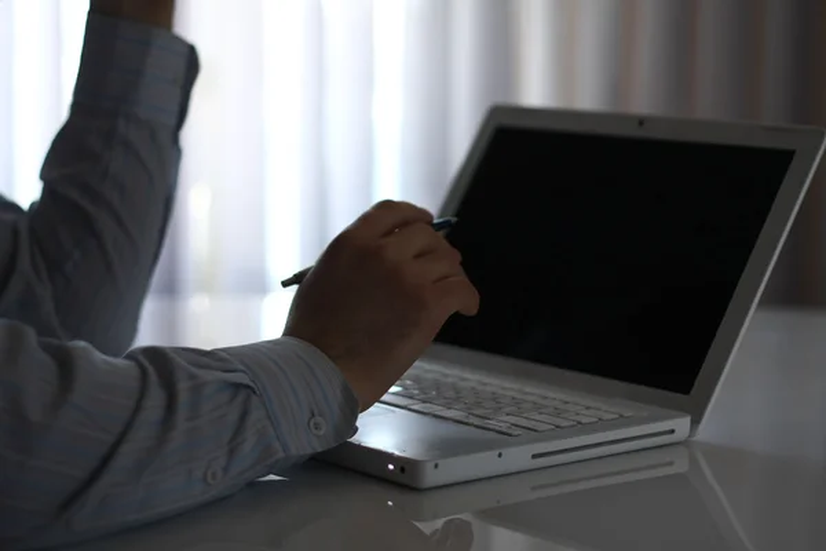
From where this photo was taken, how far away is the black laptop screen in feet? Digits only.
4.6

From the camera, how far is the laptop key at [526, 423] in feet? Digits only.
4.0

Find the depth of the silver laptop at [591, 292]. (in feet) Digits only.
4.5

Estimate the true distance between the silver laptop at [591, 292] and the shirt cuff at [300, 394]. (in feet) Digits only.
1.1

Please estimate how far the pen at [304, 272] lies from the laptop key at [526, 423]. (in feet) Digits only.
0.6

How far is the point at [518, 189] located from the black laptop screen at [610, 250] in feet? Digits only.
0.4

